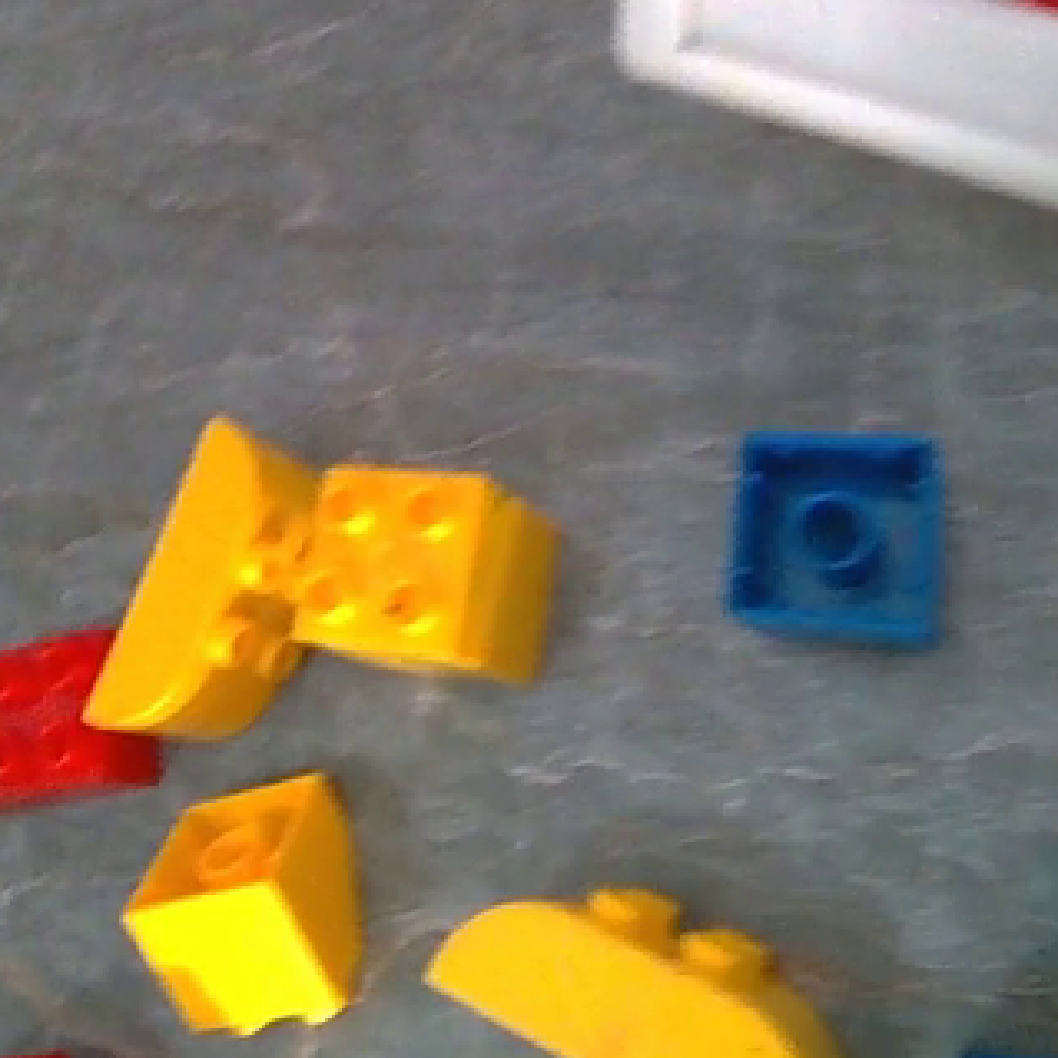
**Which way would a fan aimed from the yellow curved brick at pixel [641, 1016] at the blue square brick at pixel [834, 535] push the air, right or left as seen by the camera?**
right

**In image pixels, stepping by dx = x of the blue square brick at pixel [834, 535] minus x of the small yellow brick at pixel [243, 900] moves you which way, left or right?**
right

**In the camera image, the small yellow brick at pixel [243, 900] is absent from which side of the yellow curved brick at pixel [641, 1016]: right or left?**
right

